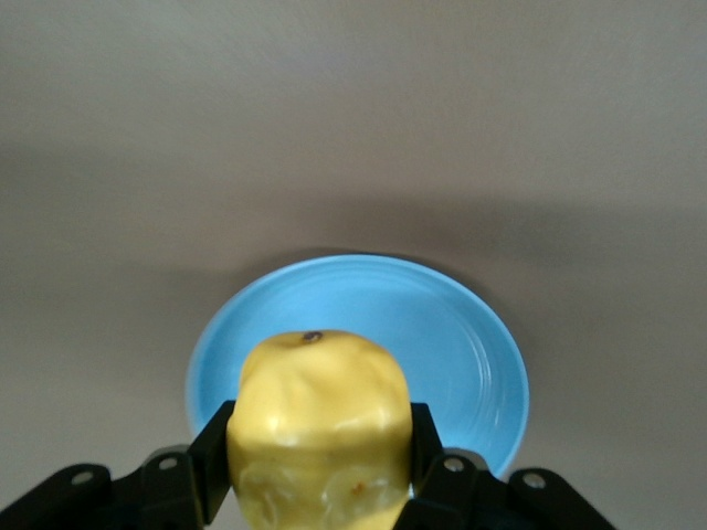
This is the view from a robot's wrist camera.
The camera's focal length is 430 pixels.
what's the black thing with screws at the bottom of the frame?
a gripper
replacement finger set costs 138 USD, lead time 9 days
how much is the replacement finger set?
138 USD
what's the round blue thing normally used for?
serving or holding food
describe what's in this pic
A black gripper is holding a lumpy, shiny yellow object in front of a blue plate on a plain greyish surface.
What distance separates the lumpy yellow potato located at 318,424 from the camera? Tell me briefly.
The camera sees the lumpy yellow potato located at 318,424 at a depth of 4.6 in.
